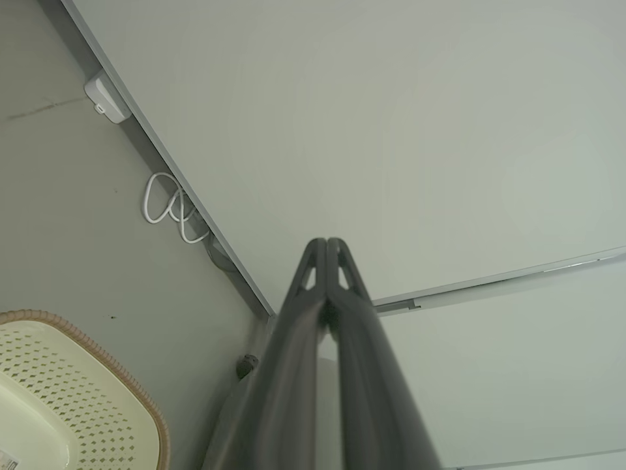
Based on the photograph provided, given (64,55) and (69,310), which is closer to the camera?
(69,310)

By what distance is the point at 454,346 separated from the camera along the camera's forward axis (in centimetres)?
98.9

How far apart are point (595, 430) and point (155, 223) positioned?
5.691 ft

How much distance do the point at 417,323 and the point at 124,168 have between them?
0.866 meters

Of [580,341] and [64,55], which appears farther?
[580,341]

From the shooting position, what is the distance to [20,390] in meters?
0.421

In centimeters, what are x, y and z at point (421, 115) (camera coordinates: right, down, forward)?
(21.7, -23.9, 61.3)

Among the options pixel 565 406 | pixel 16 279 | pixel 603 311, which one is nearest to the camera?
pixel 16 279

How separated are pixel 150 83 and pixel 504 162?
2.451ft

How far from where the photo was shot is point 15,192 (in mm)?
493

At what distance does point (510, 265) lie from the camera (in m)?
0.798

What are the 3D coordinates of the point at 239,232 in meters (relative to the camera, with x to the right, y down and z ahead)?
(-0.186, -0.007, 0.832)

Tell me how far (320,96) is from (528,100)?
1.317 feet

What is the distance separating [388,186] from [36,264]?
2.123 ft

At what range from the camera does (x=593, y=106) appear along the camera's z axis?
557 mm

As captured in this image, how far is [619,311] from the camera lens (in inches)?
32.26

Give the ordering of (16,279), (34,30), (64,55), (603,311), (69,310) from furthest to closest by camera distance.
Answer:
(603,311) > (64,55) > (34,30) > (69,310) > (16,279)

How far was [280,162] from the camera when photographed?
2.318 feet

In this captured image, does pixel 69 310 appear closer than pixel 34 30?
Yes

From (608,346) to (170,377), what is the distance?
1.220 metres

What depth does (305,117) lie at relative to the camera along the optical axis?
644mm

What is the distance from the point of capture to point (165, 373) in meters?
0.669

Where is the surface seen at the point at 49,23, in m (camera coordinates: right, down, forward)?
(-0.510, -0.409, 0.605)
